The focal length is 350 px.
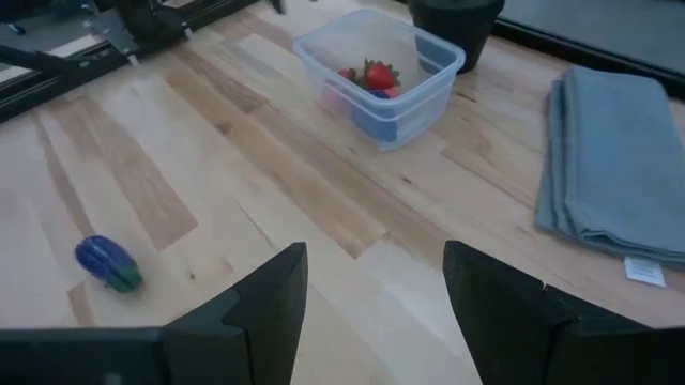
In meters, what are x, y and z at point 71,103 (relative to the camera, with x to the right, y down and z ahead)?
(-0.428, -0.145, 0.540)

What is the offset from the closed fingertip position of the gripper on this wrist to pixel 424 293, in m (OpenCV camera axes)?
(0.058, 0.065, 0.186)

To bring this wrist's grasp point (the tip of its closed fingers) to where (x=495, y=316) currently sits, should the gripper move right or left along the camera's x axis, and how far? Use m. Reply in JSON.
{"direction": "right", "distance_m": 0.023}

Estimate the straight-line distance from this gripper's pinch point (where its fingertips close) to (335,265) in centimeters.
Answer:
21.7

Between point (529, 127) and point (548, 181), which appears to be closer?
point (548, 181)

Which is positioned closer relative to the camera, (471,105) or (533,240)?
(533,240)

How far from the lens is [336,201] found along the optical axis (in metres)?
0.36

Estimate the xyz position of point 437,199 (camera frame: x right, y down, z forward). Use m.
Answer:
(0.094, 0.004, 0.352)

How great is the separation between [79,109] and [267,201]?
0.38 m

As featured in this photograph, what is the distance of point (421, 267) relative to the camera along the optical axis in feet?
1.02

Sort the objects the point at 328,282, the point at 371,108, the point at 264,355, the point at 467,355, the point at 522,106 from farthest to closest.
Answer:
the point at 522,106
the point at 371,108
the point at 328,282
the point at 467,355
the point at 264,355

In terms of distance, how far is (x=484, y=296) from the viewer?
0.08m

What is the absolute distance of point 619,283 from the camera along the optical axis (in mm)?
281

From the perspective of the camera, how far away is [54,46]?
65.9 cm

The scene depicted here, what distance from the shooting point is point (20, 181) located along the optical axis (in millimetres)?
440

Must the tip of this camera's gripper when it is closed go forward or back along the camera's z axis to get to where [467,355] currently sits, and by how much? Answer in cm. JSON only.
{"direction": "forward", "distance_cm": 15.3}

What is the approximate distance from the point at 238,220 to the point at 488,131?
0.30 metres

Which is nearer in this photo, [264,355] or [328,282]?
[264,355]

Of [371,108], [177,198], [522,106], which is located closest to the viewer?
[371,108]

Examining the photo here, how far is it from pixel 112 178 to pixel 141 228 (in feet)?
0.34

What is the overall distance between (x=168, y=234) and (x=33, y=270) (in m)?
0.14

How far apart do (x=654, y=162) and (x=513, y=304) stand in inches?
14.96

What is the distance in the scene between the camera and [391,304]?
0.959 feet

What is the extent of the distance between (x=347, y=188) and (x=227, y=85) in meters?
0.28

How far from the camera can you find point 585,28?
0.48 m

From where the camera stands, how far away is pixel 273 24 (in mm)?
625

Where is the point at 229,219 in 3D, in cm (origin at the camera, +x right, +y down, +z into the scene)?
(-12.0, 2.6, 36.6)
